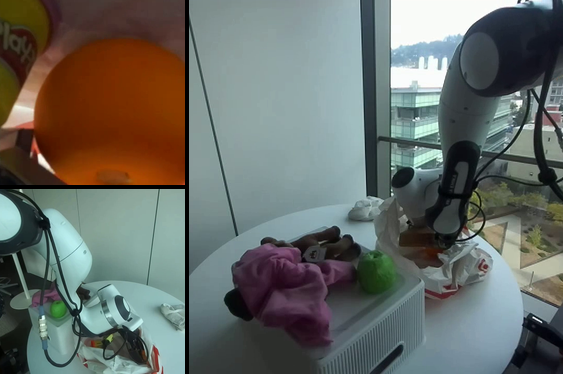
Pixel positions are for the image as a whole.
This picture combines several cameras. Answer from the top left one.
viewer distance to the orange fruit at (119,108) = 12.3 cm
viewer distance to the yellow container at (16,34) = 12.1 cm
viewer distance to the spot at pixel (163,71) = 13.1 cm
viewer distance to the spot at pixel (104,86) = 12.6 cm
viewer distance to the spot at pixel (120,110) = 12.3 cm
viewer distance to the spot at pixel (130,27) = 14.6 cm
